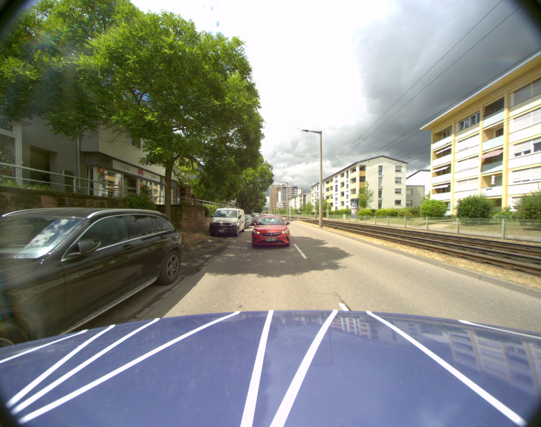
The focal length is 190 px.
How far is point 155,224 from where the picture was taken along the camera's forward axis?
4.10 metres

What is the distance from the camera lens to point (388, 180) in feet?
149

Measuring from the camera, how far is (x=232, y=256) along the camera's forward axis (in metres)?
7.39

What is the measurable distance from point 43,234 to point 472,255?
482 inches

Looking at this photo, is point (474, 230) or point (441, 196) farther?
point (441, 196)

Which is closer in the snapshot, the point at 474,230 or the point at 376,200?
the point at 474,230

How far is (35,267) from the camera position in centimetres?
198

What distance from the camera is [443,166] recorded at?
2889 cm

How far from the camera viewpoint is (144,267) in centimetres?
334

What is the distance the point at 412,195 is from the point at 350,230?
131 feet

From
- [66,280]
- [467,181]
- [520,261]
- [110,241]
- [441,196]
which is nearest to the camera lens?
[66,280]

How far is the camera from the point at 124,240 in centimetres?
309

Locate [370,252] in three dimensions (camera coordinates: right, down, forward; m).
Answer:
(3.90, 1.44, 7.45)

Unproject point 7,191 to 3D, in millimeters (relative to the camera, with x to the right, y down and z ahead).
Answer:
(-5121, -468, 3680)

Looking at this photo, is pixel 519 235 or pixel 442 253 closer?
pixel 442 253

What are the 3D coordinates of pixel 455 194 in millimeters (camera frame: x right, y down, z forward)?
(24773, -2834, 25650)

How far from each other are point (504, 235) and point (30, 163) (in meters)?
22.6

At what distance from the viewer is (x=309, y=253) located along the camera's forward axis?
7.54 meters

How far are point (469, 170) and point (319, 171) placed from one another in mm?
20414

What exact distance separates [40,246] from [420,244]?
552 inches

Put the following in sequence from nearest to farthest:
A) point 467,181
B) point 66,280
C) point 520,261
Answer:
point 66,280, point 520,261, point 467,181

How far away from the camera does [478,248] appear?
29.3 ft

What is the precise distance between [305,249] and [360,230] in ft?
37.3
